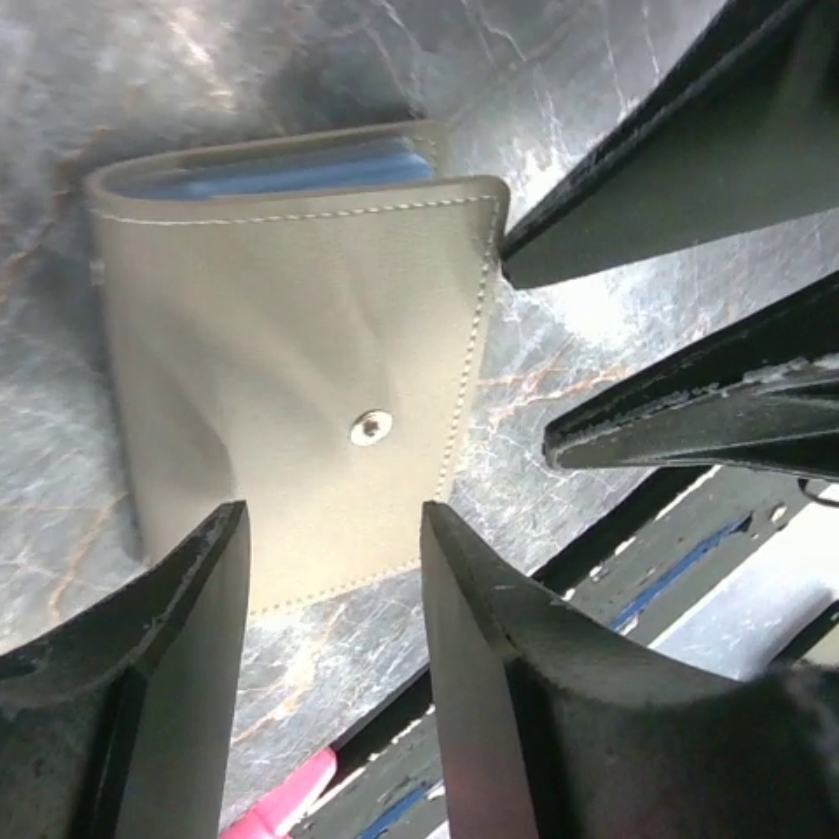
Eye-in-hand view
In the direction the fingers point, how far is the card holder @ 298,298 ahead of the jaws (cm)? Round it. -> Something like 2 cm.
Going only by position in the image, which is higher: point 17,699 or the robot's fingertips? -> In the image, the robot's fingertips appear higher than point 17,699.
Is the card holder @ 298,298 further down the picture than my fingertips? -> No.
